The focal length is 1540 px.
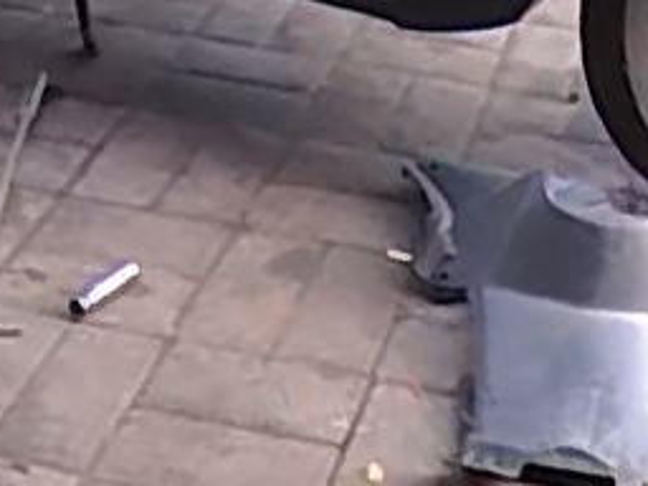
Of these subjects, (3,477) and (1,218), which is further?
(1,218)

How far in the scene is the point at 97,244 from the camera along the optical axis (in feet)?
5.384

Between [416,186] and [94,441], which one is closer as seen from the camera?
[94,441]

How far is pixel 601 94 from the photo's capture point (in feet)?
5.409

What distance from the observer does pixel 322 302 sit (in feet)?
5.167

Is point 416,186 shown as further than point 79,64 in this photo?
No

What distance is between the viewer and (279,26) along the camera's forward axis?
2072mm

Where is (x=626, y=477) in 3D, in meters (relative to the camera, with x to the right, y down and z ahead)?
(0.261, 0.203, 1.321)

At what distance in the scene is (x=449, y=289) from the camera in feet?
5.097

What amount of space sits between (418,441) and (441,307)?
20.1 cm

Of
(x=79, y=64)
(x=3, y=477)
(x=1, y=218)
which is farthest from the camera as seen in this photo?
(x=79, y=64)

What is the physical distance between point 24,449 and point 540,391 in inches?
17.96

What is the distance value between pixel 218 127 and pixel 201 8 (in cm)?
30.9

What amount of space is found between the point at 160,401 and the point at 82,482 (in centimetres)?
12.2

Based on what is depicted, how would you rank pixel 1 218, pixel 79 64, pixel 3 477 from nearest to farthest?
pixel 3 477, pixel 1 218, pixel 79 64

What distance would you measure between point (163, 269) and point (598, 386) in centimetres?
47.1

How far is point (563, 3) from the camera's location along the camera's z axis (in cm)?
203.3

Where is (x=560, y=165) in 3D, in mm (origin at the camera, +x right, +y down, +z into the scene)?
(278, -91, 1795)

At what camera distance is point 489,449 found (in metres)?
1.341

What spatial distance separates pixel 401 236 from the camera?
5.463 ft

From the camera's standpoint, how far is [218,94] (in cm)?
193.9

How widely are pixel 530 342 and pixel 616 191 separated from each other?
0.402m

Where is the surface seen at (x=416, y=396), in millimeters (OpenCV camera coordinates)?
(87, 143, 1442)
